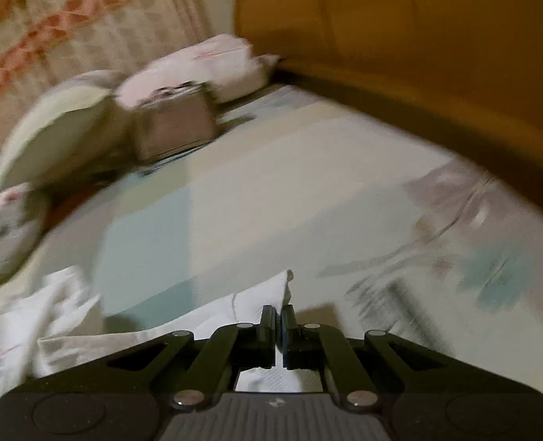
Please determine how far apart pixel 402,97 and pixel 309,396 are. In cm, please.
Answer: About 38.6cm.
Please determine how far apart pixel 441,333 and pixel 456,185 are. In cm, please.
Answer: About 16.6cm.
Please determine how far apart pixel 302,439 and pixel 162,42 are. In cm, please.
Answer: About 252.1cm.
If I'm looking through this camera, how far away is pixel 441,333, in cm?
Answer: About 15.6cm.
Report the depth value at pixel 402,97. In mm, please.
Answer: About 339mm.
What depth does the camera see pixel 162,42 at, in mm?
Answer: About 1906mm.
